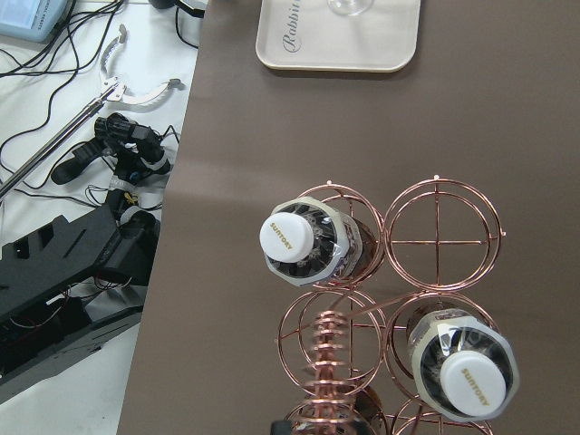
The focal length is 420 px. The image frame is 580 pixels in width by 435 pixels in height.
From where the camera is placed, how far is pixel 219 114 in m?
0.62

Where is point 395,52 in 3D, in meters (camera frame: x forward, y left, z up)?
(0.570, -0.142, 0.227)

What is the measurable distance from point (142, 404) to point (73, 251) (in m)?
0.24

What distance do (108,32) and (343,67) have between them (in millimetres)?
500

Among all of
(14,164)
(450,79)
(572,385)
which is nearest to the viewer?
(572,385)

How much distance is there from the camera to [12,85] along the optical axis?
0.83 metres

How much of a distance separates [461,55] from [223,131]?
1.112ft

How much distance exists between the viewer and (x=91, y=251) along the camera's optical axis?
0.59m

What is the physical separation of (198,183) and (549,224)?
459 mm

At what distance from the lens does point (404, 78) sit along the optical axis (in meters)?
0.56

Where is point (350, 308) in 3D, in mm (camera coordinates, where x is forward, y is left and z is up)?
(546, -77, -115)

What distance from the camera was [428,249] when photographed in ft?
1.75

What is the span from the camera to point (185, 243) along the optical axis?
1.979 ft

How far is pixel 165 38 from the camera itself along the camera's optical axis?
771mm

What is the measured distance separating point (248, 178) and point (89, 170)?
35.7 cm

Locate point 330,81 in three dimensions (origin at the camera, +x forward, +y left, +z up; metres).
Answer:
(0.586, -0.055, 0.193)

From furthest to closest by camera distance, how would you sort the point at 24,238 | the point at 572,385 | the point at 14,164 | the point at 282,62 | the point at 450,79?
the point at 14,164, the point at 24,238, the point at 282,62, the point at 450,79, the point at 572,385

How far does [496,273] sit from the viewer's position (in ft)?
1.68

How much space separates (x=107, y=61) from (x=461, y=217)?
0.68 m

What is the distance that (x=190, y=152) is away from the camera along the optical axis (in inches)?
24.36

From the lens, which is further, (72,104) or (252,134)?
(72,104)

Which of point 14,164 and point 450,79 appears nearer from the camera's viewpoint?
point 450,79

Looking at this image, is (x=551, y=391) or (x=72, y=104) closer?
(x=551, y=391)
